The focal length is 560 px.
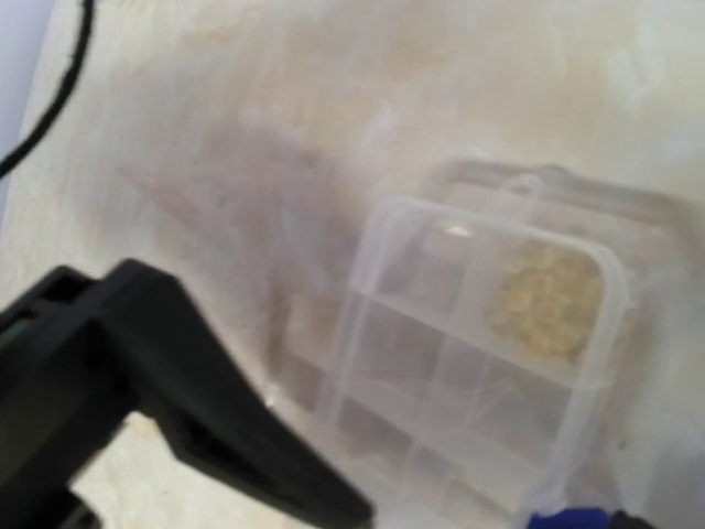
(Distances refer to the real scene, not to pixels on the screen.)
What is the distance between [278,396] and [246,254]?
5.8cm

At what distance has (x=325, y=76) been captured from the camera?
19.5 centimetres

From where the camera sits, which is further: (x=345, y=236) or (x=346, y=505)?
(x=345, y=236)

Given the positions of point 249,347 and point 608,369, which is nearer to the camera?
point 608,369

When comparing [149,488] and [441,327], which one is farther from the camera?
[149,488]

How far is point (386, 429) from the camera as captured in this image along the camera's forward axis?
15.4cm

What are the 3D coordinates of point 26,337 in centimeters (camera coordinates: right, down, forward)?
(-7.6, 1.7, 12.2)

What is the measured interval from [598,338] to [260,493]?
0.093 meters

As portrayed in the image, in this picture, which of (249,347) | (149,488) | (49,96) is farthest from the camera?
(49,96)

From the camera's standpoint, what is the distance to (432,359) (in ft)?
0.480

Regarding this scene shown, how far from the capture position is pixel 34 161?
541 millimetres

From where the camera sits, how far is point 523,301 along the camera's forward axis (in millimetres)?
129

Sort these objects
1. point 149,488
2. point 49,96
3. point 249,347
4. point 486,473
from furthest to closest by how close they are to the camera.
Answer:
point 49,96
point 149,488
point 249,347
point 486,473

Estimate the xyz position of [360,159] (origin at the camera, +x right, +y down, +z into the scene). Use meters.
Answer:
(0.004, -0.033, 0.176)

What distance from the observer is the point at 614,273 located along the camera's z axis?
0.114 metres

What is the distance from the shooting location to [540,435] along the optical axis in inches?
4.76

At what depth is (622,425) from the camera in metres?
0.107

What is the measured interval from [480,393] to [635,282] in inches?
1.81

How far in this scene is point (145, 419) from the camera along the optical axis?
0.877 ft

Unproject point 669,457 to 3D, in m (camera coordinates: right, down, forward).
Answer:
(0.064, 0.038, 0.099)

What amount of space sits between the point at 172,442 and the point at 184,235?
0.118 meters

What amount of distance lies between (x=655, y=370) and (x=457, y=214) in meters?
0.064

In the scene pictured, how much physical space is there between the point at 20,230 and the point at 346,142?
1.671ft
